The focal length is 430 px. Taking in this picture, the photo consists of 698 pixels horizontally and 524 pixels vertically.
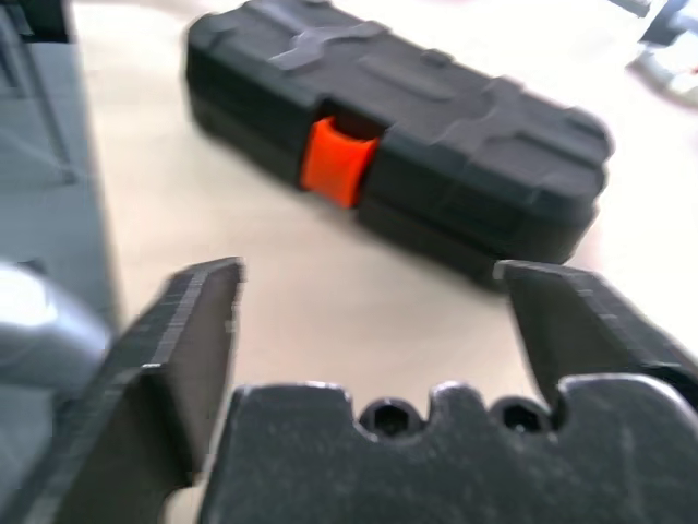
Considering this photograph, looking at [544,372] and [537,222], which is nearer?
[544,372]

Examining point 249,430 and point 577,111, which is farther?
point 577,111

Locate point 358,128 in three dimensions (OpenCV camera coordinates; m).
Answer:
(0.007, -0.063, 0.211)

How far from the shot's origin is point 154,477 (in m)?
0.07

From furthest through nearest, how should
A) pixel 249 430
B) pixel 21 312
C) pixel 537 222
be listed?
pixel 21 312
pixel 537 222
pixel 249 430

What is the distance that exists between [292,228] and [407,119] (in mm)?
79

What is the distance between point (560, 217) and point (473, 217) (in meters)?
0.04

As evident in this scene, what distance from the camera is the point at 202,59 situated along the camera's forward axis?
23.0 centimetres

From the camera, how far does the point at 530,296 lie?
91mm

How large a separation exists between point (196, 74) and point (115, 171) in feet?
0.23

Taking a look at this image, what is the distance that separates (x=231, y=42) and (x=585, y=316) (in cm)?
22.3

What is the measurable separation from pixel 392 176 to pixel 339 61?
0.08 meters

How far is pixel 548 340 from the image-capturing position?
0.09 m

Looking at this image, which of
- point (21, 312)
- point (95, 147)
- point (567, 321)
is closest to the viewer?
point (567, 321)

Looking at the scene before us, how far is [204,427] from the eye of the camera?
2.92 inches

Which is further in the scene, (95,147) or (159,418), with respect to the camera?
(95,147)

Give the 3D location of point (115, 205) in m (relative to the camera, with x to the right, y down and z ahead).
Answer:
(-0.113, -0.026, 0.211)

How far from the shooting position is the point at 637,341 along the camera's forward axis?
0.06 m

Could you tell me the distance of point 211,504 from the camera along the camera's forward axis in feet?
0.14

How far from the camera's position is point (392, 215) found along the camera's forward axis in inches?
8.62

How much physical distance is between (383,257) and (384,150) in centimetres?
5.5

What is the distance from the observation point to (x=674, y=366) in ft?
0.20

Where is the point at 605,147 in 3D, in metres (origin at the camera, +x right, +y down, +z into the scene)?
(0.146, -0.061, 0.238)
